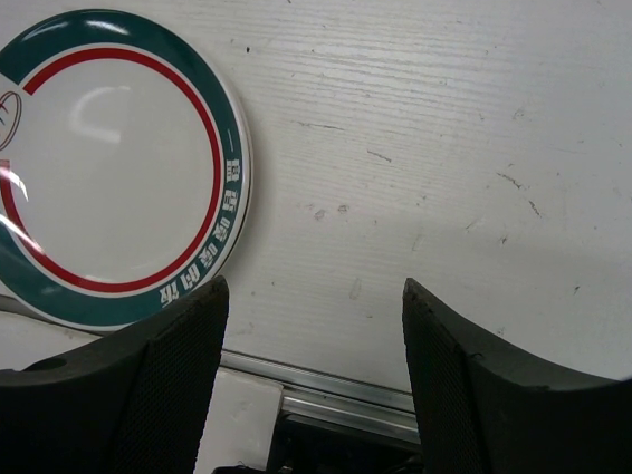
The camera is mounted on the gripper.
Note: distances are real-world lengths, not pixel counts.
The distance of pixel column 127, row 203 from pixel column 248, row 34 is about 13.6 cm.
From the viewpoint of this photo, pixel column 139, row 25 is 26.8 cm away.
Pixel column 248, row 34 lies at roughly 28.1 cm from the camera.
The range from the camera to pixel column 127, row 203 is 29.6 cm.
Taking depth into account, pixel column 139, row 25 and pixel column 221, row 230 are 13.5 cm apart.
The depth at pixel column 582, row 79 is 24.6 cm.
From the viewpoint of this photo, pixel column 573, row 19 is 24.5 cm away.
